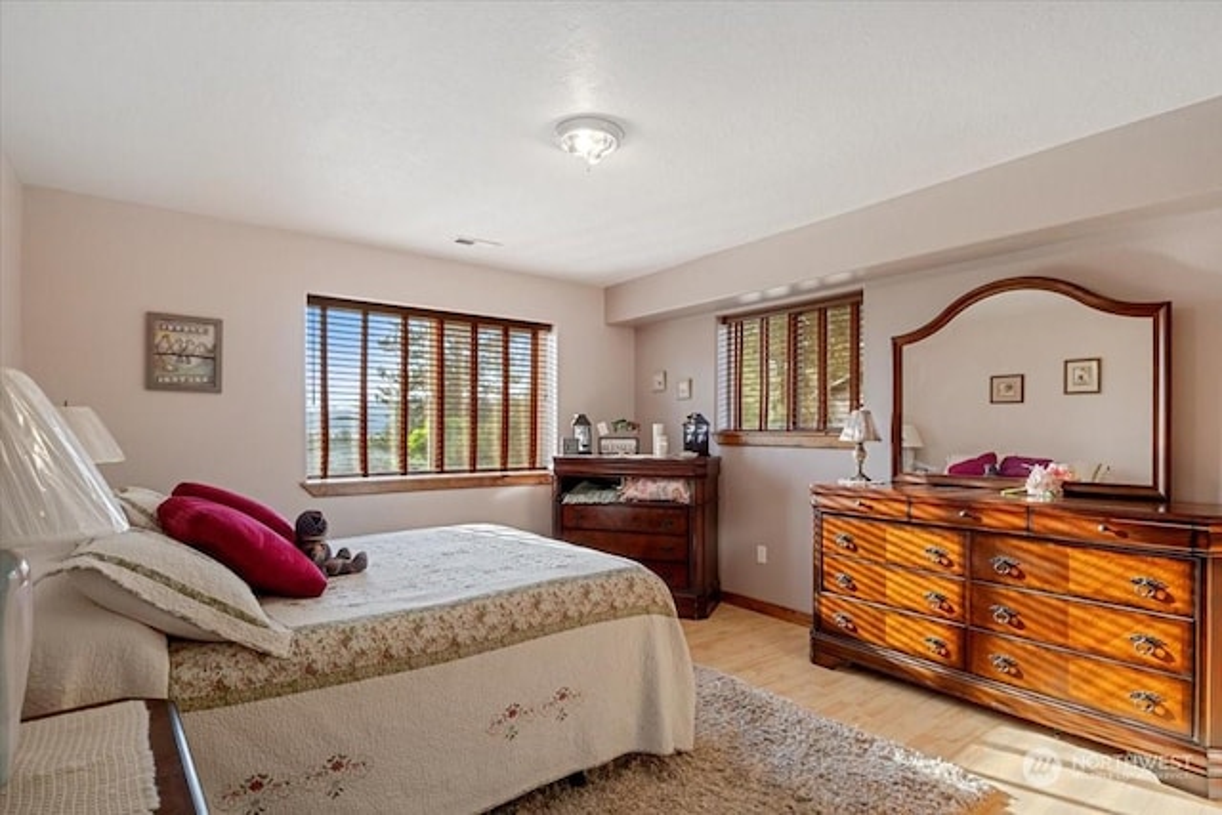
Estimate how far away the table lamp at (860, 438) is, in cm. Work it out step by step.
Opposite edges: (850, 412), (870, 479)
Physical size ≈ 36.7 cm
Size in the image = √((870 − 850)² + (479 − 412)²) = 70 px
Focal length ≈ 640 px
Distance from the camera = focal length × physical size ÷ size in the image = 640 × 36.7 ÷ 70 = 335.5 cm
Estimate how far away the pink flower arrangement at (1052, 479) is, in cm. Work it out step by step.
Opposite edges: (1026, 478), (1072, 478)
Physical size ≈ 19.4 cm
Size in the image = 1072 − 1026 = 46 px
Distance from the camera = focal length × physical size ÷ size in the image = 640 × 19.4 ÷ 46 = 269.9 cm
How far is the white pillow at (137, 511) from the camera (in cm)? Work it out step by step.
Opposite edges: (117, 497), (167, 497)
Physical size ≈ 15.9 cm
Size in the image = 167 − 117 = 50 px
Distance from the camera = focal length × physical size ÷ size in the image = 640 × 15.9 ÷ 50 = 203.5 cm
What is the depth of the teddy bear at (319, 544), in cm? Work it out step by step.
Opposite edges: (297, 515), (361, 573)
Physical size ≈ 32.4 cm
Size in the image = √((361 − 297)² + (573 − 515)²) = 86 px
Distance from the camera = focal length × physical size ÷ size in the image = 640 × 32.4 ÷ 86 = 241.1 cm
